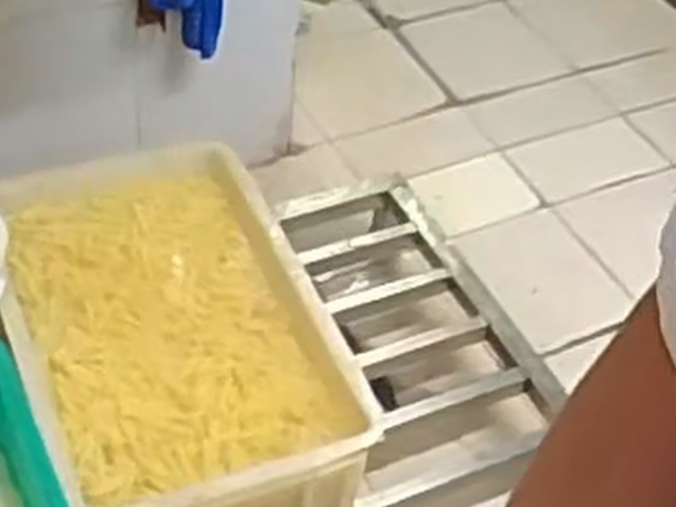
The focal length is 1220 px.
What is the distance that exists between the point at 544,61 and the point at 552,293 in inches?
26.08

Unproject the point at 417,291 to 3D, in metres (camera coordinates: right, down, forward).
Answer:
(0.119, 0.057, 1.841)

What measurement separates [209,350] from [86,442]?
0.193 metres

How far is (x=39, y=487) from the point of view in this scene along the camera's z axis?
2.635 feet

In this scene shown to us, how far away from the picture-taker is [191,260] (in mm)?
1611

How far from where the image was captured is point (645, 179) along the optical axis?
2276 millimetres

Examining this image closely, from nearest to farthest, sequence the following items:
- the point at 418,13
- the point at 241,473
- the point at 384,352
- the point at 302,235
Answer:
the point at 241,473, the point at 384,352, the point at 302,235, the point at 418,13

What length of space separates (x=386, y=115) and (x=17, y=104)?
720 millimetres

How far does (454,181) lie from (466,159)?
0.081 m

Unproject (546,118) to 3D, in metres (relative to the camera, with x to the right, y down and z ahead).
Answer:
(0.403, -0.260, 2.354)

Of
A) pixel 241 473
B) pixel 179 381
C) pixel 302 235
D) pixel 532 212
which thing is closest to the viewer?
pixel 241 473

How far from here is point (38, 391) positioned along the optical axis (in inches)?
56.48

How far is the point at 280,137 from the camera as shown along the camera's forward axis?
219.5 cm

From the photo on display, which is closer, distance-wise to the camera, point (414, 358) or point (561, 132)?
point (414, 358)

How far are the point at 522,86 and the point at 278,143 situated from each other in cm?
55.3

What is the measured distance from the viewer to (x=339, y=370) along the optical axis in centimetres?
156.3

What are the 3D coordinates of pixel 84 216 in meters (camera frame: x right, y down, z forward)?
(-0.340, -0.049, 1.634)

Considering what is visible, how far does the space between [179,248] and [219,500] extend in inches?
15.91

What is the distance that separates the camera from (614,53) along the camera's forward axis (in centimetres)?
254.7

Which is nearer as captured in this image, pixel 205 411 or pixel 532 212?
pixel 205 411

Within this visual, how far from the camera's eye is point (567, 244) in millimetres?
2138

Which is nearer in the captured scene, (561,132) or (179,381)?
(179,381)

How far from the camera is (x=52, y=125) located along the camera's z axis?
1996 mm
